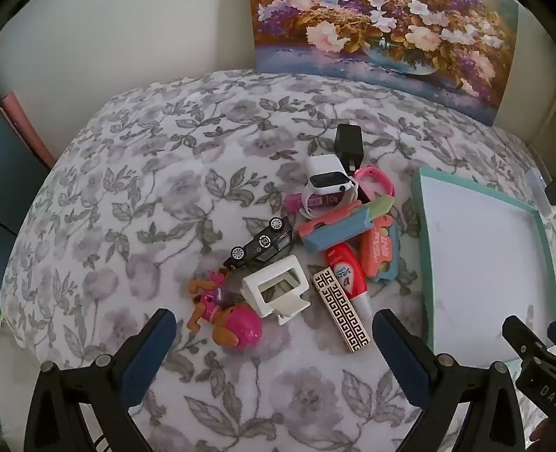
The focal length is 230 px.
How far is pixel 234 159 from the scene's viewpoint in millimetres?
304

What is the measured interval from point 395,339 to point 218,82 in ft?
1.811

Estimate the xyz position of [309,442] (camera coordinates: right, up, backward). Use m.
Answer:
(0.030, -0.193, -0.138)

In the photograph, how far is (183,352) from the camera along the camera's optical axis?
188 mm

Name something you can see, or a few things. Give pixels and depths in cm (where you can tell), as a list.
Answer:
- white plastic holder (276, 287): 19.9 cm
- black charger (348, 145): 25.7 cm
- pink toy dog (223, 315): 17.6 cm
- black toy car (261, 243): 20.9 cm
- pink band (379, 178)
- red tube (346, 270): 20.0 cm

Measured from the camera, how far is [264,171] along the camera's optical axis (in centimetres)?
29.1

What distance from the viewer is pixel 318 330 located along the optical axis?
19.4cm

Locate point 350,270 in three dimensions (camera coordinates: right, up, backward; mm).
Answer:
(65, -39, -199)

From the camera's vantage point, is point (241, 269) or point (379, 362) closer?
point (379, 362)

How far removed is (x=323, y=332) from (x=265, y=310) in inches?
2.42

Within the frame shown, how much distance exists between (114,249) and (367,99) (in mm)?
484

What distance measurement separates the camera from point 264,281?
187 millimetres

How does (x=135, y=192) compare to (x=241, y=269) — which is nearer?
(x=241, y=269)

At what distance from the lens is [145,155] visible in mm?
332

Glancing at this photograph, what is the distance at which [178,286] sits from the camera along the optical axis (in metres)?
0.221

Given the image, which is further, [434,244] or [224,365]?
[434,244]

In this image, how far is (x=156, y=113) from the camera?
0.404 meters

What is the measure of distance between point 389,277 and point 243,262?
0.137 metres
